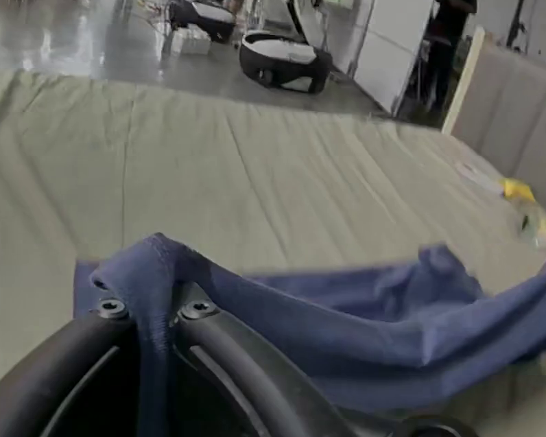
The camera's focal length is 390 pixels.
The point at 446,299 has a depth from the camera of 0.53m.
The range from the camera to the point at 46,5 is 3.60m.
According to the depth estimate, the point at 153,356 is 0.09m from the camera.
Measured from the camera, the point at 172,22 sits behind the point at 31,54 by 1.19m.
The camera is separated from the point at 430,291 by 0.53m.
